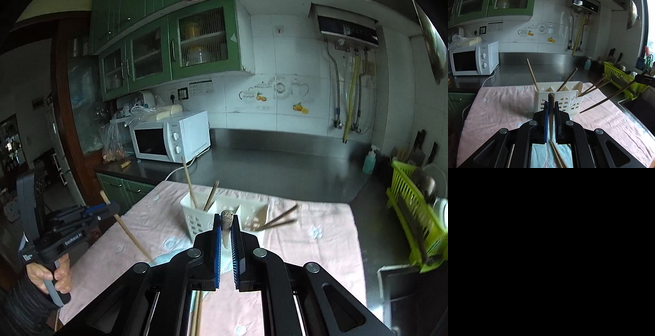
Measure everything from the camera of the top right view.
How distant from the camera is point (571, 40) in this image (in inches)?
41.14

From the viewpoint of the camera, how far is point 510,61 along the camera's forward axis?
967 mm

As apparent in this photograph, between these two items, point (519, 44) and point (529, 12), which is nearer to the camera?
point (529, 12)

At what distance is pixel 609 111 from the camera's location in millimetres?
434

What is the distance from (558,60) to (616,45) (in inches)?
30.49

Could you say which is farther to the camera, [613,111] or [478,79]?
[478,79]

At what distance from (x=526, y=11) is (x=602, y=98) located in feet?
2.614

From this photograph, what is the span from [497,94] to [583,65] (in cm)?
105.9

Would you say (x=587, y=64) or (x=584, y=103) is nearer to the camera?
(x=584, y=103)

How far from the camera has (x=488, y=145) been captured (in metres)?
0.049

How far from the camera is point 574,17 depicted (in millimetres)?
927

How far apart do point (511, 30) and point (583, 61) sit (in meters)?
0.968

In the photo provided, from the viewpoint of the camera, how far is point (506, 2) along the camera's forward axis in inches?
20.87

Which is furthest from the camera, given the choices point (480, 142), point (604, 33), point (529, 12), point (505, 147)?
point (604, 33)

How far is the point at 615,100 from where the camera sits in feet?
1.888

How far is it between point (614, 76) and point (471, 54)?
1.187 metres

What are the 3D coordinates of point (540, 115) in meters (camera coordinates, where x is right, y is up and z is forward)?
(-0.011, -0.032, 0.096)

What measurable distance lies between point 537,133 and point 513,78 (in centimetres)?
66.4

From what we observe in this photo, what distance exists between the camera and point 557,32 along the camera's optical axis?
0.982m

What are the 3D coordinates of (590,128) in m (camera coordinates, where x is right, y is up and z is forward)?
(0.159, -0.183, 0.343)

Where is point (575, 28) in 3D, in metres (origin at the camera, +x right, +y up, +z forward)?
(0.289, 0.671, 0.997)

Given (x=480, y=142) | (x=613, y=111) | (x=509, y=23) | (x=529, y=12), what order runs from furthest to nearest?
(x=509, y=23), (x=529, y=12), (x=613, y=111), (x=480, y=142)

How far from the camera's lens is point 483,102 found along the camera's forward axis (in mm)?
377
